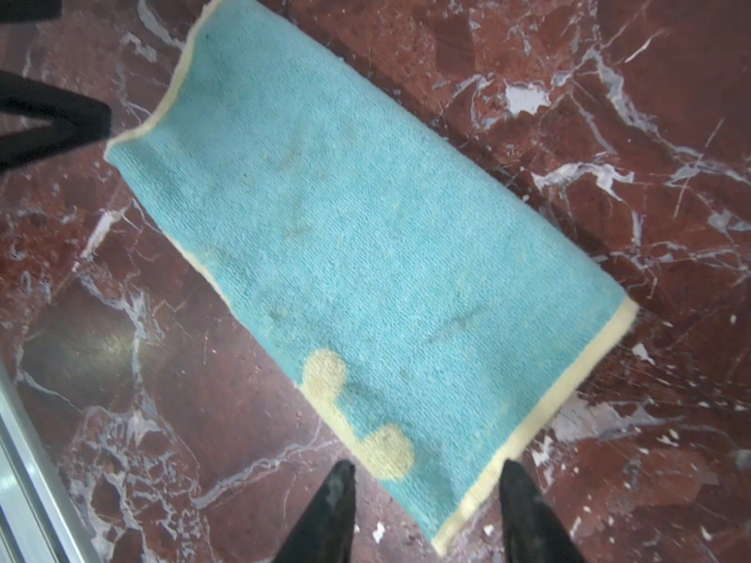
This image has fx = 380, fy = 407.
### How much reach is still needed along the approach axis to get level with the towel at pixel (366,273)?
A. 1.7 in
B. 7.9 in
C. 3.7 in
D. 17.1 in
C.

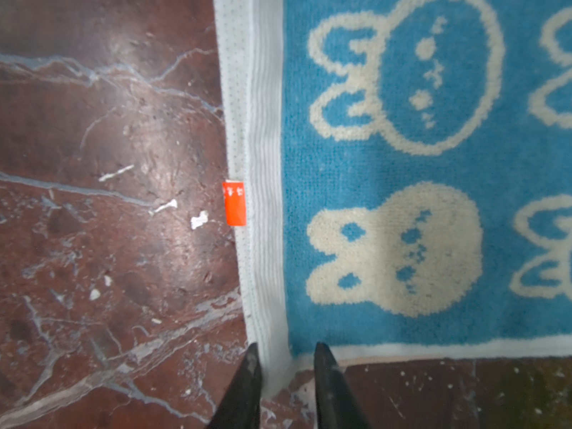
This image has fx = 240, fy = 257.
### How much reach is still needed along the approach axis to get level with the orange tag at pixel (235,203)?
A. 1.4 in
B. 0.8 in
B.

